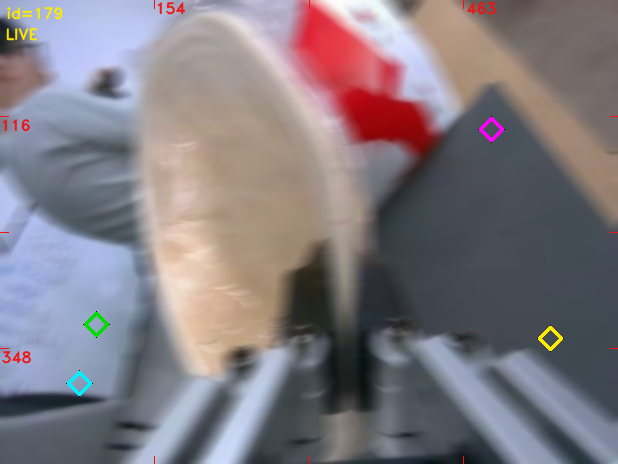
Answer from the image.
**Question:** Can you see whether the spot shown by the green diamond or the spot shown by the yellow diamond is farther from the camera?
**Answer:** the spot shown by the green diamond

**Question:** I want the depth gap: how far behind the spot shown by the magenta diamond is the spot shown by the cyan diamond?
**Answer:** around 155.2 cm

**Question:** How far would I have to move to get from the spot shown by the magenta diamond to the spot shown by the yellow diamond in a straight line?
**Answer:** around 23.9 cm

